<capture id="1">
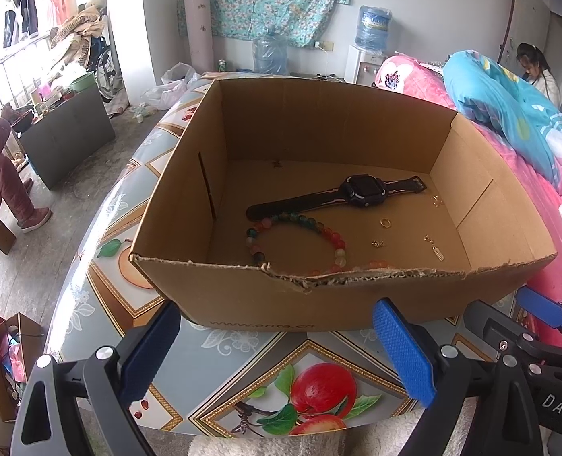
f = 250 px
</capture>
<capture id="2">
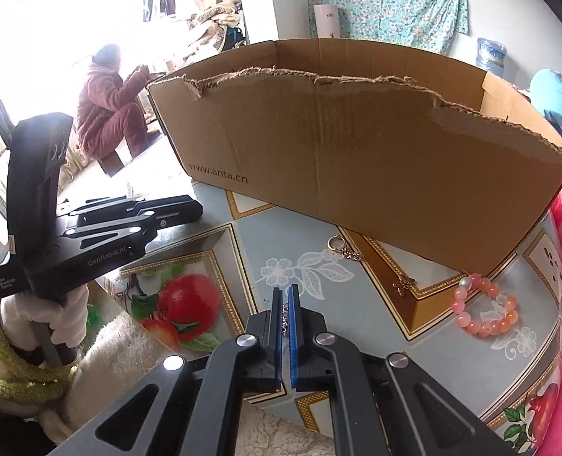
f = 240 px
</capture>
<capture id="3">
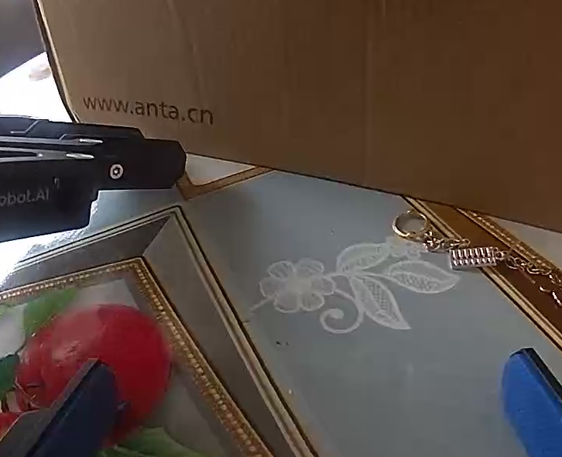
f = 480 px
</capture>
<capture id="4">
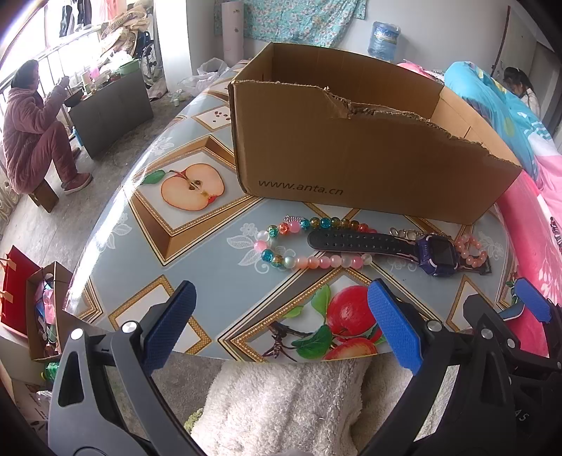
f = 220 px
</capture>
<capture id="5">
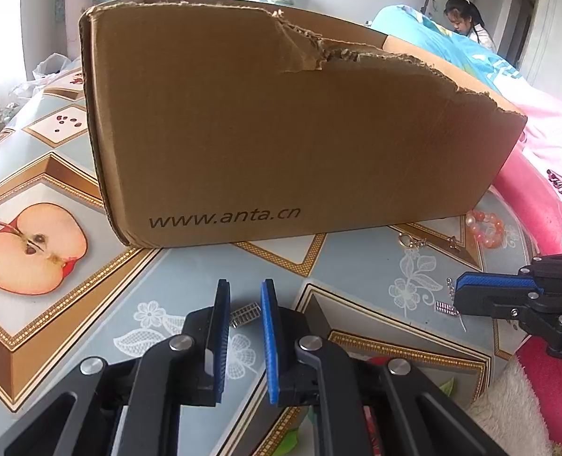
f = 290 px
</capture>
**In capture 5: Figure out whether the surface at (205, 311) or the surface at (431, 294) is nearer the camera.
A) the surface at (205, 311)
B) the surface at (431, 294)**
A)

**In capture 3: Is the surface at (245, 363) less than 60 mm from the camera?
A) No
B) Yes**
A)

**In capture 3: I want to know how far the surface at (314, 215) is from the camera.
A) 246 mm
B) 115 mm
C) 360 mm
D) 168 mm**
D)

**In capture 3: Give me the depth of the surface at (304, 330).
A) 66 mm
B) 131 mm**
B)

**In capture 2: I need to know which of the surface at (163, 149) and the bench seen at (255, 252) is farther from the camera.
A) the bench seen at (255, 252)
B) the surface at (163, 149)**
B)

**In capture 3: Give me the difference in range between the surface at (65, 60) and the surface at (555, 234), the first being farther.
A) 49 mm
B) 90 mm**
A)

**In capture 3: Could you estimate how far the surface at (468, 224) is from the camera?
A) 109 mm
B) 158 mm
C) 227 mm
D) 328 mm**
B)

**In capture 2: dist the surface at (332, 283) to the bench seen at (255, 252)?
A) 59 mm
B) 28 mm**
A)

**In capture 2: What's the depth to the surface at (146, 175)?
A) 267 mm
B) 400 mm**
A)

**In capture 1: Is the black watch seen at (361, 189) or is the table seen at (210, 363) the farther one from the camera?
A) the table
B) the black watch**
B)

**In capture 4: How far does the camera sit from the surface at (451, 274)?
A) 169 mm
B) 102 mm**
A)

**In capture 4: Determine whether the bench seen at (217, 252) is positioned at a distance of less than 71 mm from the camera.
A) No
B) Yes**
A)

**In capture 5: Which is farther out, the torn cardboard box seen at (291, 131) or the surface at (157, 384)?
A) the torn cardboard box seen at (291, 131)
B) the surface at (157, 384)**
A)

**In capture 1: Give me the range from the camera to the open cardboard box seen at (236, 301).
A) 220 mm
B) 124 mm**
B)

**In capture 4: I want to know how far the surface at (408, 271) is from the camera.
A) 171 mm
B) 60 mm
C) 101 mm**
A)

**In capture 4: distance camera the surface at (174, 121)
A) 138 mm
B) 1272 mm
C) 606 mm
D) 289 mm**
D)

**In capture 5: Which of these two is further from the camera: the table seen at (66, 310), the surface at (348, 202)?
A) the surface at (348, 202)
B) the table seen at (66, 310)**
A)

